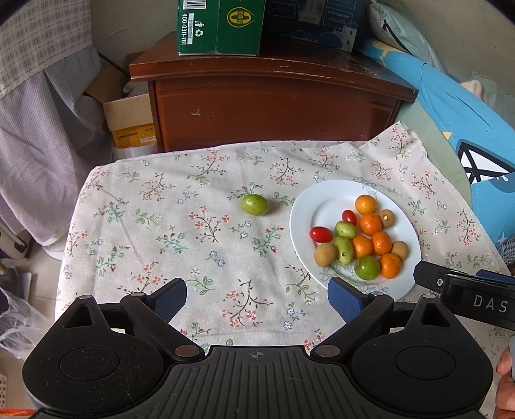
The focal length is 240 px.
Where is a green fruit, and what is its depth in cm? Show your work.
Position in the image: (254, 204)
Edge pixels: (241, 201), (269, 207)
Span in pixels = √((269 − 241)² + (207 − 201)²) = 29 px
Actual span ≈ 3.7 cm
Distance from the camera = focal length × actual span / span in pixels = 240 × 3.7 / 29 = 30.6 cm
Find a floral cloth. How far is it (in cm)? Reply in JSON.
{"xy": [153, 220], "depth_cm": 30.3}
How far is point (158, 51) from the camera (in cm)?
29.2
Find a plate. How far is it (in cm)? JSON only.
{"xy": [321, 205], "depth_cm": 33.8}
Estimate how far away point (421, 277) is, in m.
0.152
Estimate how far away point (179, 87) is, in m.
0.303
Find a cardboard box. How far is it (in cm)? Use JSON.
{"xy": [217, 26], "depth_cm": 23.3}
